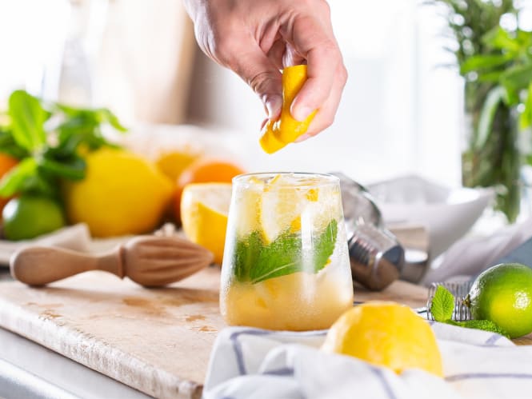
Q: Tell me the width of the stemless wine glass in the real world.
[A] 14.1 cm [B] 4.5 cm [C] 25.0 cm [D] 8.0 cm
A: [D]
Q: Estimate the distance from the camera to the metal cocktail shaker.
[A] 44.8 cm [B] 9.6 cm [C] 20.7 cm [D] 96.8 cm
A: [D]
